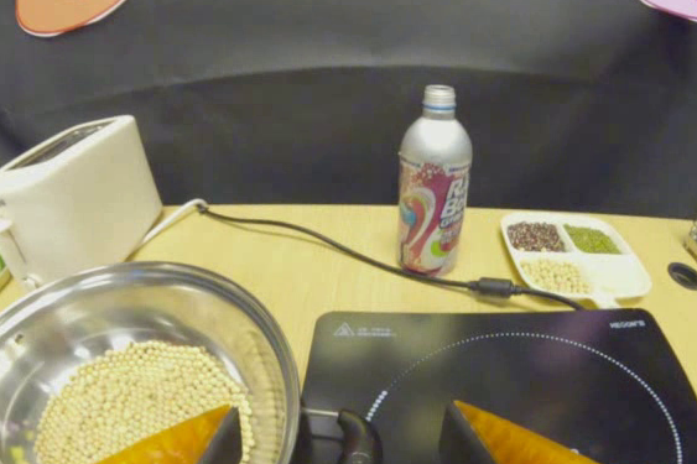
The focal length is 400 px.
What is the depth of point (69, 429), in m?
0.229
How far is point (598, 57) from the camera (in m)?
0.443
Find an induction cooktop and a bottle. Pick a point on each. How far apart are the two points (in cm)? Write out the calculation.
Induction cooktop: at (530, 364), depth ≈ 23.9 cm
Bottle: at (433, 181), depth ≈ 34.0 cm
Gap across the image ≈ 16.5 cm
Depth gap = 34.0 − 23.9 = 10.1 cm
Straight-line distance = √(gap across the image² + depth gap²) = √(16.5² + 10.1²) = 19.3 cm
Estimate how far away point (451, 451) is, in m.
0.134
